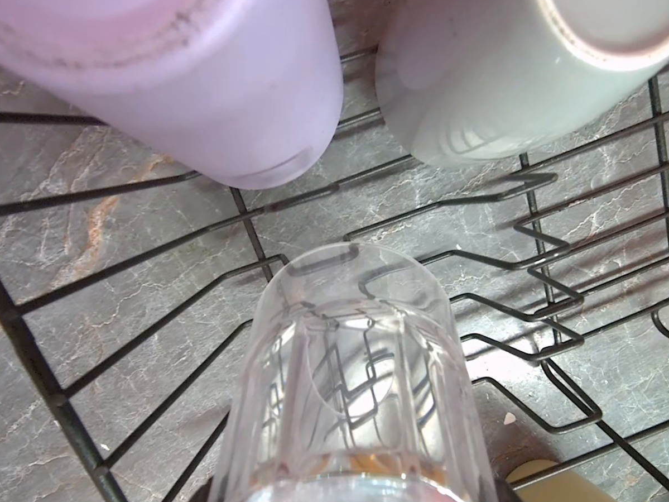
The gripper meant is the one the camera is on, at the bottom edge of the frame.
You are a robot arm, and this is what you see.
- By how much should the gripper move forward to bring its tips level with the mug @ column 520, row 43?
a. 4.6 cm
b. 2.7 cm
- a.
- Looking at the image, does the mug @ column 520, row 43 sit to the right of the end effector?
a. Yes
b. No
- a.
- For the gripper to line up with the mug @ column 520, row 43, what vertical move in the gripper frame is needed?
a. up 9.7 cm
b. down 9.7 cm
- a.
